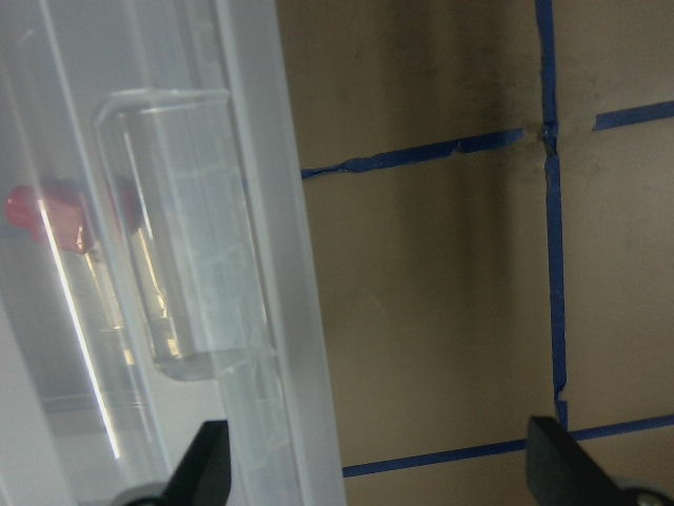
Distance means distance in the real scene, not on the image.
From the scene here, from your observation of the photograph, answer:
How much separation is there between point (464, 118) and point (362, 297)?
13.7cm

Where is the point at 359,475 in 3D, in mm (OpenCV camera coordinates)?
(13, 181, 388)

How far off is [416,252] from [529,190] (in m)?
0.085

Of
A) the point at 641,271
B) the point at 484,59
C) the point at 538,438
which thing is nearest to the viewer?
the point at 538,438

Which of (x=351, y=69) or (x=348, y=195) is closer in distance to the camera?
(x=351, y=69)

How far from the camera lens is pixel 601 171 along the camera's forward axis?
32.0cm

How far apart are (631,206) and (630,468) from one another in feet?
0.723

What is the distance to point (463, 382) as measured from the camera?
36.5cm

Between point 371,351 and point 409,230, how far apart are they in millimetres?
94

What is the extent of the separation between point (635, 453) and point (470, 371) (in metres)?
0.160

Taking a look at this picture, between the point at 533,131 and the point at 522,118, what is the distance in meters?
0.011

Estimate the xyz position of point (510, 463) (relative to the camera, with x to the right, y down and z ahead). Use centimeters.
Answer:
(13.3, 17.0, 38.8)

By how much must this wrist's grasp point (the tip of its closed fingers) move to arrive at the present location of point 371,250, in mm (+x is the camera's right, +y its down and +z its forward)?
(8, -60, 173)

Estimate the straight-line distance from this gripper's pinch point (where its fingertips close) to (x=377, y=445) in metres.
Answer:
0.239

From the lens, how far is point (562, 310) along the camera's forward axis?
34.9cm

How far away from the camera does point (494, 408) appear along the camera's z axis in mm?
372

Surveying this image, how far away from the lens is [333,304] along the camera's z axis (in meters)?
0.344

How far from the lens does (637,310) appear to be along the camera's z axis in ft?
1.149

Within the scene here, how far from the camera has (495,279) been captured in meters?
0.341

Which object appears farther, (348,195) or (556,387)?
(556,387)

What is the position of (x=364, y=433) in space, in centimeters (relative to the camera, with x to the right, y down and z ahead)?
(1.7, 14.2, 37.6)

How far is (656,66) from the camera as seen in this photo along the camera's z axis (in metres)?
0.301

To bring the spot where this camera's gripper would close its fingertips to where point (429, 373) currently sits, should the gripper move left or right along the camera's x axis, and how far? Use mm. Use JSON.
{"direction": "right", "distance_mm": 53}

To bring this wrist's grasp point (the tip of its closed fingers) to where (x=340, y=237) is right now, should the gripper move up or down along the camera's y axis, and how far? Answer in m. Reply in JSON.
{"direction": "up", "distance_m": 0.068}

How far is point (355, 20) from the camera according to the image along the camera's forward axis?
0.290 metres

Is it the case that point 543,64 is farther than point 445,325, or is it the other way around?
point 445,325

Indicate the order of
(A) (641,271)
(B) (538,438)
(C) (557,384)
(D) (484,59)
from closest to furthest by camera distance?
1. (B) (538,438)
2. (D) (484,59)
3. (A) (641,271)
4. (C) (557,384)
